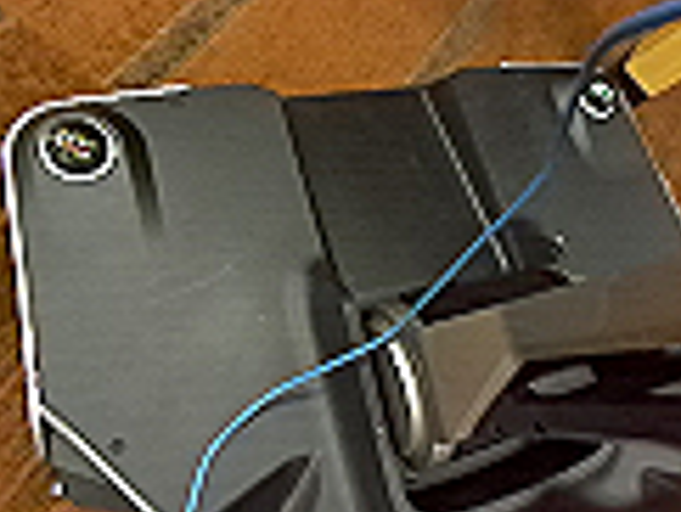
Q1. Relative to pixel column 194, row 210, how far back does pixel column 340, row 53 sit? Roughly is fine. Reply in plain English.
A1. Roughly 16 inches farther from the camera.

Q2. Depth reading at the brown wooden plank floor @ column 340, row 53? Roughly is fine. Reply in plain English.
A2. 33 inches, roughly.

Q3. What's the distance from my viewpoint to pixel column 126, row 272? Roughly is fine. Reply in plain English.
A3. 16 inches from the camera.

